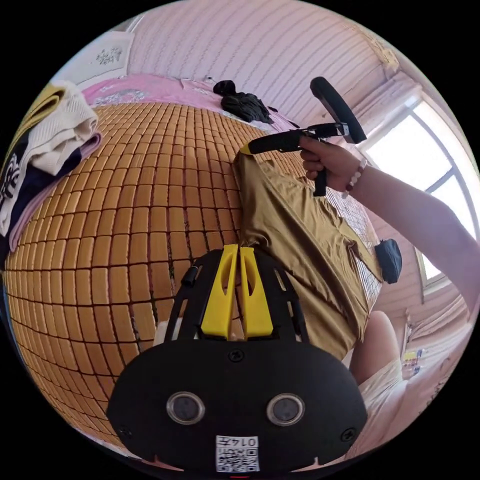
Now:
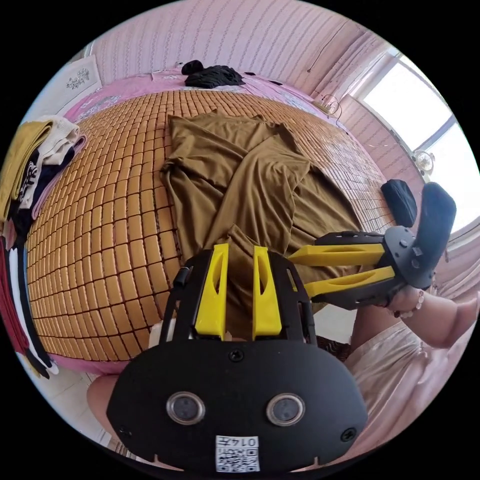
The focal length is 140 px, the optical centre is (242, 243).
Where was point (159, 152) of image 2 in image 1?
[225, 217]
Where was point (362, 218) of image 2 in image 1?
[366, 287]
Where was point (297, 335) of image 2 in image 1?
on the gripper
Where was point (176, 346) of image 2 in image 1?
on the gripper
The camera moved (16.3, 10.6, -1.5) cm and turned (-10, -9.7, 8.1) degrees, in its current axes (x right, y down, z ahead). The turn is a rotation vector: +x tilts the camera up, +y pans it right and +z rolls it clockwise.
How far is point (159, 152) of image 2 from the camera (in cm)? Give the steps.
In image 1: (225, 217)
Lens distortion: too large to triangulate
Depth by eye: about 21.1 cm
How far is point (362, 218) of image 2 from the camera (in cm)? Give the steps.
In image 1: (366, 287)
Lens distortion: too large to triangulate
Depth by eye: about 32.7 cm
